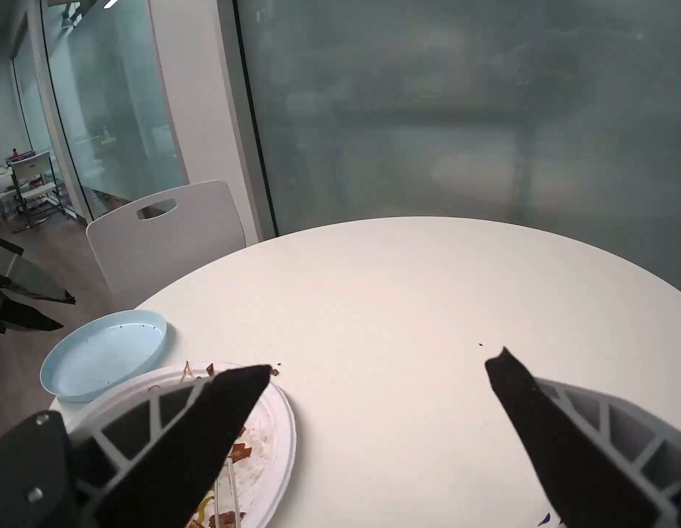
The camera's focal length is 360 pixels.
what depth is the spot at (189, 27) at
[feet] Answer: 3.8ft from the camera.
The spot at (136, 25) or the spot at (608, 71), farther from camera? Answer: The spot at (136, 25).
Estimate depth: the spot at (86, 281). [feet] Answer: The spot at (86, 281) sits about 8.3ft away.
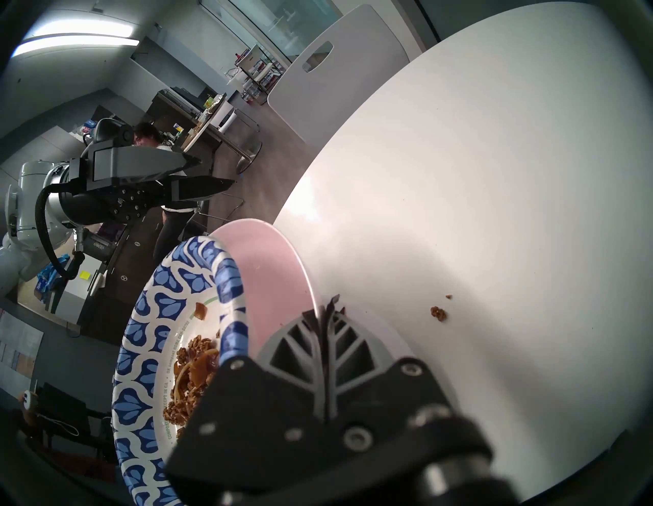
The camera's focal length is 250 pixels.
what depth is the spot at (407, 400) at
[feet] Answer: 0.2ft from the camera.
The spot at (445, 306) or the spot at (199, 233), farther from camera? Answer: The spot at (199, 233).
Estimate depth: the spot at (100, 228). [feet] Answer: The spot at (100, 228) sits about 6.9ft away.
